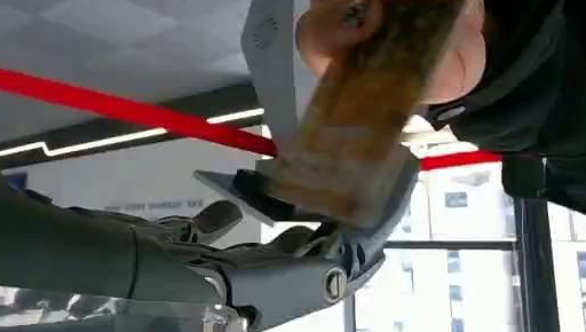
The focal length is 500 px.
Based on this photo, what's the distance between the spot at pixel (x=242, y=109) and the spot at pixel (x=195, y=22) in feet? Round it. Digits only.

4

Answer this for the image: the spot at pixel (x=212, y=99) closer to the camera than the spot at pixel (x=195, y=22)? (yes/no)

no

Check whether the spot at pixel (x=242, y=109) lies at a greater depth than the spot at pixel (x=267, y=23). (yes/no)

yes

Work out how far the spot at pixel (x=476, y=222) is from the camera's viewpoint. I need it in feet. Round it. Digits only.

12

The spot at pixel (x=406, y=276) is how far from the camera in feet? Round it. Digits only.

12

How far is the spot at pixel (x=120, y=25) away from the spot at pixel (x=406, y=276) in feet? Round it. Digits only.

9

Checking: how far is the spot at pixel (x=120, y=25) from my camera right now in feet? Round it. Digits only.

8

